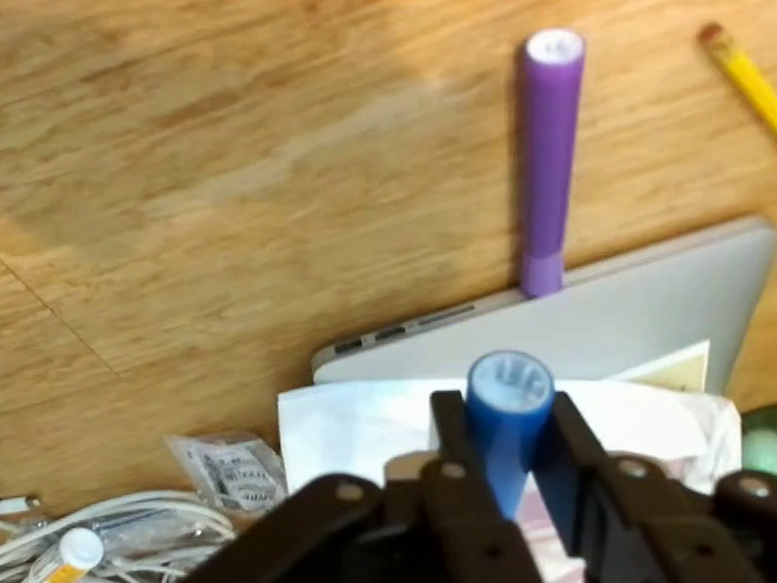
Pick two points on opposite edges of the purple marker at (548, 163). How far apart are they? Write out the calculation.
Physical size ≈ 1.9 cm
Opposite edges: (517, 161), (572, 165)
Size in the image = √((572 - 517)² + (165 - 161)²) = 55 px
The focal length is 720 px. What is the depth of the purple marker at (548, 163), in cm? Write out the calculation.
Depth = focal length × physical size / size in the image = 720 × 1.9 / 55 = 24.9 cm
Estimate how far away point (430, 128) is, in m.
0.24
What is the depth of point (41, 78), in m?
0.20
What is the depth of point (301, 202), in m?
0.26
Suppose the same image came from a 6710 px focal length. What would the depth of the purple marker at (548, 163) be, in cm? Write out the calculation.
Depth = focal length × physical size / size in the image = 6710 × 1.9 / 55 = 231.8 cm
